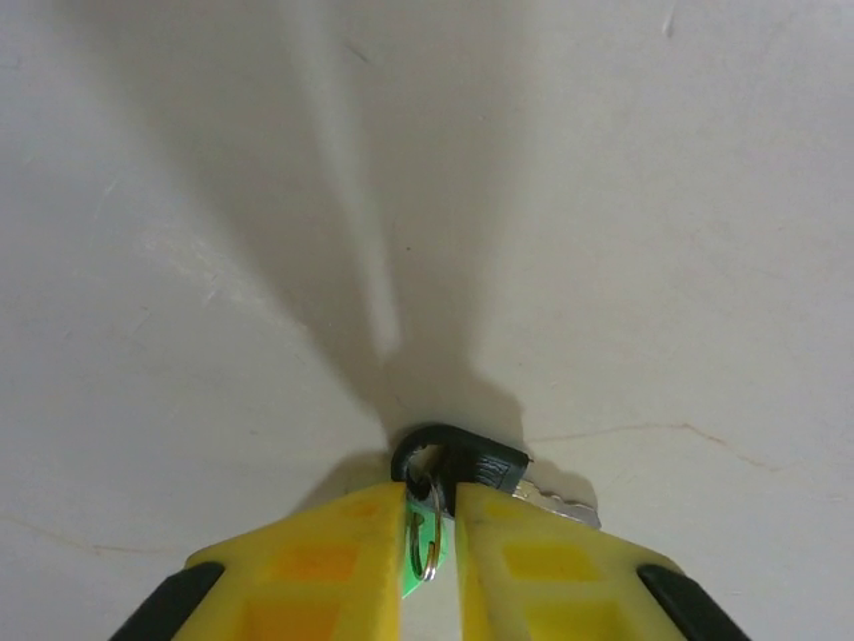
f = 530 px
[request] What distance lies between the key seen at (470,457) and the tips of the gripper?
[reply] 0.012 meters.
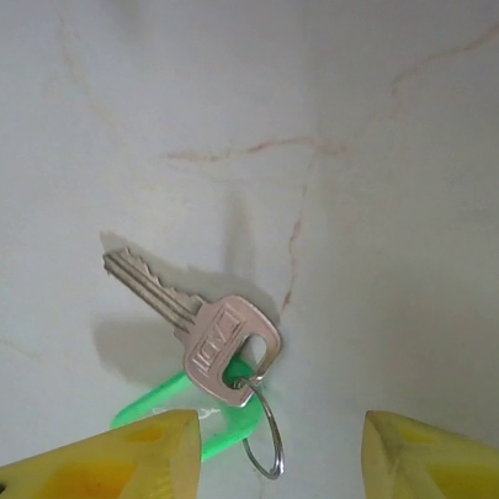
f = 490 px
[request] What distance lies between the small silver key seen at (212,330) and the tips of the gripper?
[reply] 0.033 meters.
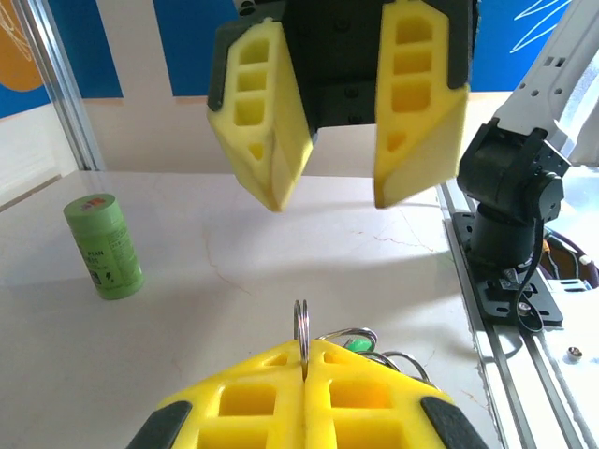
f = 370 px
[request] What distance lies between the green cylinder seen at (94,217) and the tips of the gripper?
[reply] 0.330 meters.
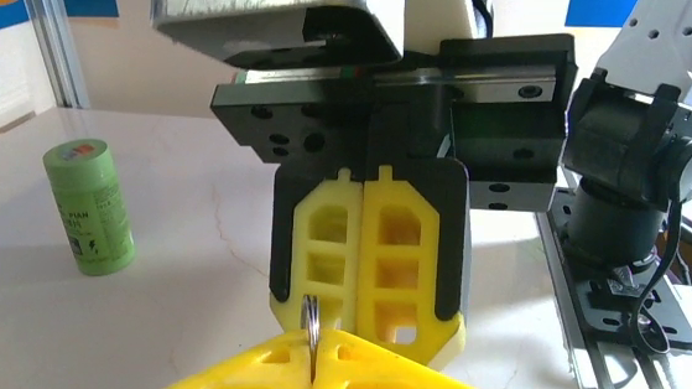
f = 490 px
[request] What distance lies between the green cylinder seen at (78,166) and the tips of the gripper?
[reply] 0.326 meters.
